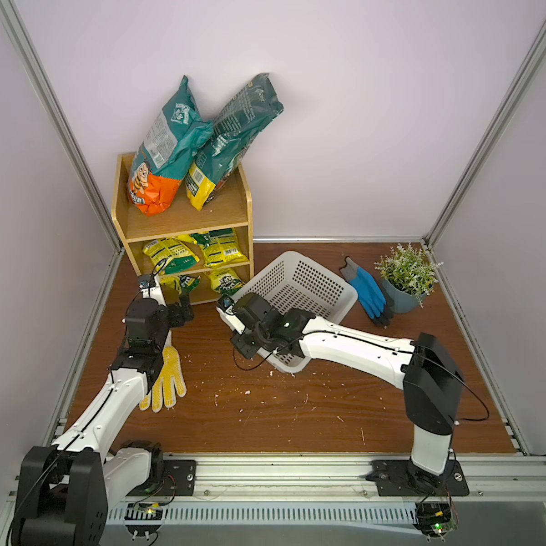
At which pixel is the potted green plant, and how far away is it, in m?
(408, 276), 0.914 m
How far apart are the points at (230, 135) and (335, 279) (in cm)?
51.5
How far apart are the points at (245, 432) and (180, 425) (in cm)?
16.4
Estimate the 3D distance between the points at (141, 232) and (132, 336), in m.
0.29
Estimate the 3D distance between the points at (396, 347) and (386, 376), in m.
0.04
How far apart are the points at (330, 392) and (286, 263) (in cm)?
39.7
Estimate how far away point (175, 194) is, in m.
0.83
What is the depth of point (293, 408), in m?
0.85
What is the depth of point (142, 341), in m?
0.64
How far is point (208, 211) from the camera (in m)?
0.86
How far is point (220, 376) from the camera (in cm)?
90.4
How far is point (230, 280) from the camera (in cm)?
105.5
